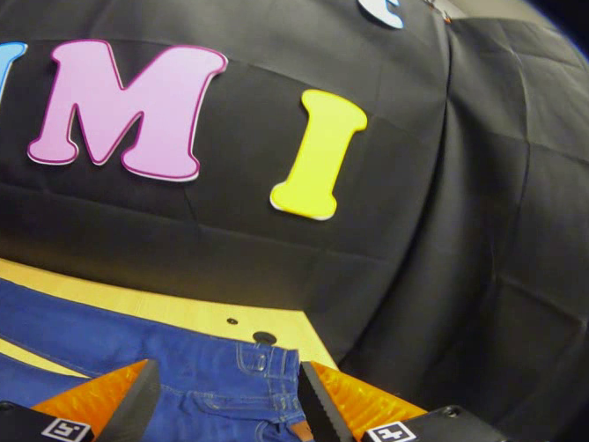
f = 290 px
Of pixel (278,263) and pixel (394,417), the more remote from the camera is pixel (278,263).
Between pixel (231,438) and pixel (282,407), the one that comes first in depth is pixel (231,438).
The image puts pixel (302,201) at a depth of 60.7cm.
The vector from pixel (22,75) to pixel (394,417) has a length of 72.0cm.
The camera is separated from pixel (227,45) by 44.2cm.
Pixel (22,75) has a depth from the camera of 27.9cm.
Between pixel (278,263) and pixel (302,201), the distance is 17.3cm.
